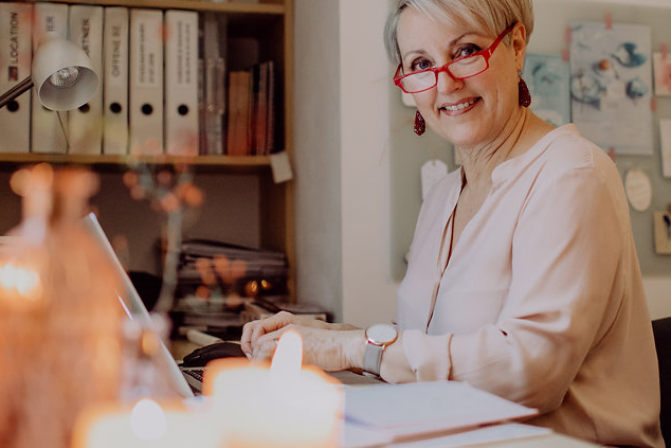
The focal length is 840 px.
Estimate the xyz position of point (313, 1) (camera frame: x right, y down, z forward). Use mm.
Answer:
(-56, -580, 2176)

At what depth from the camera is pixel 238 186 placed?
2.62 m

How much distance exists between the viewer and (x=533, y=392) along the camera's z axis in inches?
43.5

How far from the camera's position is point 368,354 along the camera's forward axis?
3.94 ft

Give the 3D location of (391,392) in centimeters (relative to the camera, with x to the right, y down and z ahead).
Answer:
(6, 18, 92)

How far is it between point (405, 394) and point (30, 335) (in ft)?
1.72

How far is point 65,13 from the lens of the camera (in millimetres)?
2182

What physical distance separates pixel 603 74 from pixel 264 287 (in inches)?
41.8

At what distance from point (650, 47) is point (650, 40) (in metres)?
0.02

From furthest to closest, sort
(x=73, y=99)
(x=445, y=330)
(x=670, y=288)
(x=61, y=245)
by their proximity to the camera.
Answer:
1. (x=670, y=288)
2. (x=73, y=99)
3. (x=445, y=330)
4. (x=61, y=245)

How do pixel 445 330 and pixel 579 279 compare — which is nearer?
pixel 579 279

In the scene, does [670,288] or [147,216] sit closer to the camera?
[670,288]

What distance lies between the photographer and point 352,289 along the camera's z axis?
1974mm

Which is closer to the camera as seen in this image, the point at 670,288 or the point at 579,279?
the point at 579,279

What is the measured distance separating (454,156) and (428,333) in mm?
673

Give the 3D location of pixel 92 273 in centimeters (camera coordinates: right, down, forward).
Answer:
(-13, 3, 46)

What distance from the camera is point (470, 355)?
112 cm

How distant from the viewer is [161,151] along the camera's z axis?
222cm

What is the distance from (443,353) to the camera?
1141 millimetres

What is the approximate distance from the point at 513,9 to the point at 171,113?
42.4 inches

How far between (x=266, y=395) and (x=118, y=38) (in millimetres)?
1933

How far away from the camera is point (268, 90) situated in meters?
2.33

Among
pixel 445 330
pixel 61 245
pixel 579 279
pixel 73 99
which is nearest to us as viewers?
pixel 61 245
